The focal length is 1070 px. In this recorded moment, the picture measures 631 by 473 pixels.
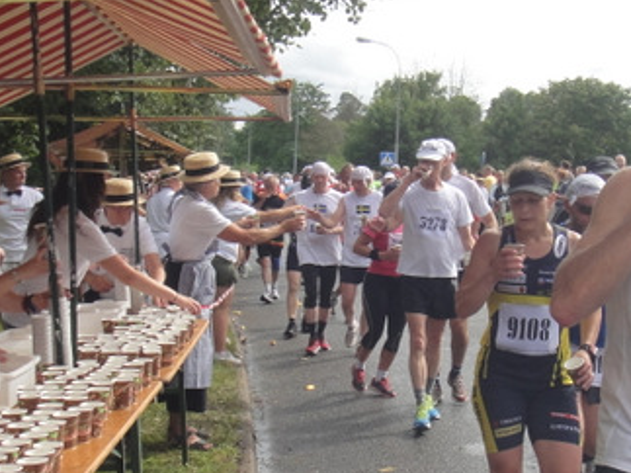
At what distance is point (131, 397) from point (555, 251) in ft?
6.37

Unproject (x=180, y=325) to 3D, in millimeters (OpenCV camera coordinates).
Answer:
(-772, 521, 6303)

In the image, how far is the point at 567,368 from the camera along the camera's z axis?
4.37 m

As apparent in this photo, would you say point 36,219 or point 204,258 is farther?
point 204,258

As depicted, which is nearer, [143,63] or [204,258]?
[204,258]

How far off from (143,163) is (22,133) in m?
3.59

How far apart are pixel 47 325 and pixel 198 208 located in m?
2.95

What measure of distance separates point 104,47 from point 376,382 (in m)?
3.60

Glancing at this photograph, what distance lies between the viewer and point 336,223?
1182 cm

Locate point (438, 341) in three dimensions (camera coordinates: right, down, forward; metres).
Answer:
(1.00, 0.85, 8.62)

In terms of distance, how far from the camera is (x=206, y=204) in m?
8.02

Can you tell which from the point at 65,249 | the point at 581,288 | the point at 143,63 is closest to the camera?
the point at 581,288

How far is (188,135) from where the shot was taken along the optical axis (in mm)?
28223

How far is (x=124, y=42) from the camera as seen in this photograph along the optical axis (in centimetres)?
792

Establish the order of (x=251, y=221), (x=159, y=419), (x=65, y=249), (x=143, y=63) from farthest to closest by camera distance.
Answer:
(x=143, y=63) > (x=251, y=221) > (x=159, y=419) > (x=65, y=249)

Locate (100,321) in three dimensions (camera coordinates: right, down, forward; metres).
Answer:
(-1.28, 0.52, 6.59)

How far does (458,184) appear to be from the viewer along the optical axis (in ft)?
31.7

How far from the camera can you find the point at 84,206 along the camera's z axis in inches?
263

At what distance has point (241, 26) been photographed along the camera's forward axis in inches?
173

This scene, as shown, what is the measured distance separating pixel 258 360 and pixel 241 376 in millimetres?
1267

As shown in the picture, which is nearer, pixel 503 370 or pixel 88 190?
pixel 503 370

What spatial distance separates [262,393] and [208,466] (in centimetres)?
283

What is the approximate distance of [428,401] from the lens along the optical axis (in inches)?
312
